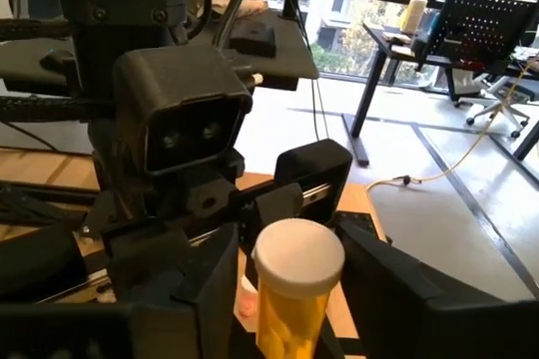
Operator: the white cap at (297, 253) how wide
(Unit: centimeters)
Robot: 2.5
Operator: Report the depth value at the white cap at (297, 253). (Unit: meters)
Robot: 0.094
